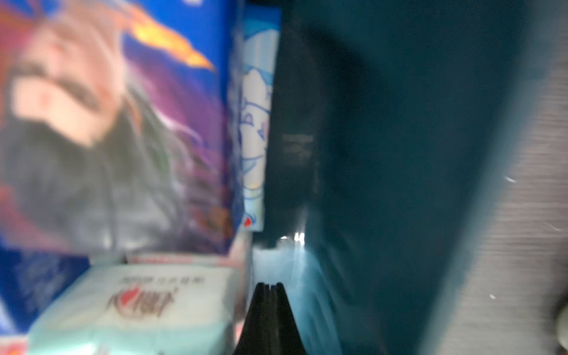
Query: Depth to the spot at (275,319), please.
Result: 73 mm
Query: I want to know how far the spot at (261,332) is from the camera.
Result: 65 mm
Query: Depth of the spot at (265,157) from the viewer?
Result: 75 mm
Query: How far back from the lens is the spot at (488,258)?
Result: 123 mm
